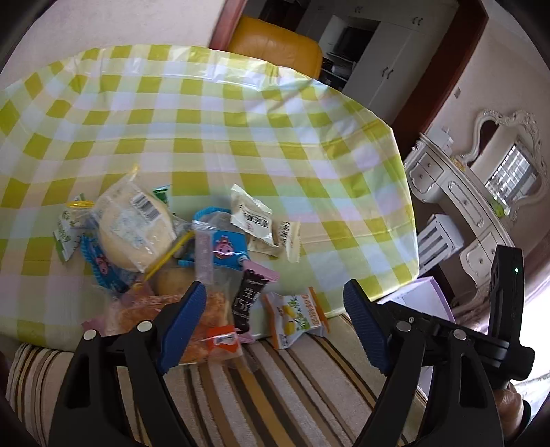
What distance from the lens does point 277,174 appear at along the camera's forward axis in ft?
1.267

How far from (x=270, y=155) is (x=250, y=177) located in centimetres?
9.8

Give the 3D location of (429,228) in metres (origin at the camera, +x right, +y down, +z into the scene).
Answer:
(0.933, -0.004, 1.041)

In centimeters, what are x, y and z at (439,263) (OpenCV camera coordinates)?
(146.6, 31.2, 146.9)

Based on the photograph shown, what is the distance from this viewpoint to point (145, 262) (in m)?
0.143

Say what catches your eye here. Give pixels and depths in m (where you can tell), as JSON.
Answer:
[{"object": "orange chair", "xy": [275, 45]}, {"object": "lemon sweet packet", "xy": [296, 316], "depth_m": 0.193}, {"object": "striped sofa cushion", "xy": [275, 395], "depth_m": 0.127}, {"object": "blue packet", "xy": [228, 246], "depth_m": 0.208}, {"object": "green checked tablecloth", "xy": [240, 138], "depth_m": 0.420}]

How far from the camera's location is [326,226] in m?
0.343

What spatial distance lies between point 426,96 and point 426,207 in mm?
977

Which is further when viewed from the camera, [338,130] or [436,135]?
[436,135]

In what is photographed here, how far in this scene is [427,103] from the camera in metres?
1.074

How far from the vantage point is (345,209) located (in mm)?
394

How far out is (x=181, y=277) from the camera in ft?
0.617

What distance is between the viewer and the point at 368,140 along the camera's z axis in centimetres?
43.6

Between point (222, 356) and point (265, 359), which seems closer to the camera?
point (222, 356)

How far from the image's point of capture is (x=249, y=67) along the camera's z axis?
18.45 inches

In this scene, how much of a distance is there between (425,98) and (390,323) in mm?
1806

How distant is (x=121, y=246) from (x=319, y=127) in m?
0.518

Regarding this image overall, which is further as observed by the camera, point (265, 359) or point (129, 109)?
point (129, 109)
